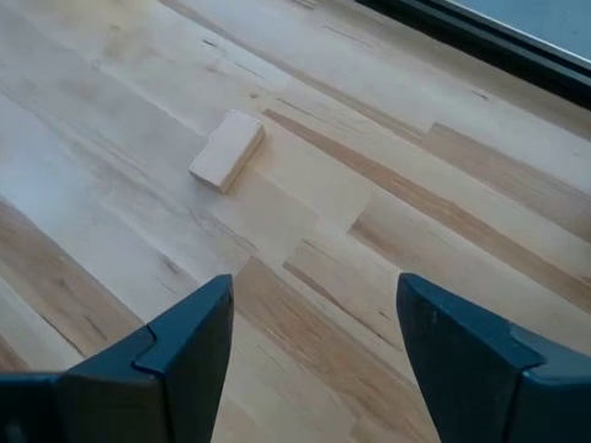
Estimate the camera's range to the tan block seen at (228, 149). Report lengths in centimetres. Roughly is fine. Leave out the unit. 30
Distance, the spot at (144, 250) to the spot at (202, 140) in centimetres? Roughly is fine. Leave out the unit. 10
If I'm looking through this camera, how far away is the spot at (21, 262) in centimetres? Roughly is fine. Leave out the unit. 29
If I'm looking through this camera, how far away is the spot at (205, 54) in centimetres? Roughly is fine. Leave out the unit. 35
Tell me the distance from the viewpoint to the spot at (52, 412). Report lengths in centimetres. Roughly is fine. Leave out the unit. 4
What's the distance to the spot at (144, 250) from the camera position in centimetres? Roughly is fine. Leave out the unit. 29
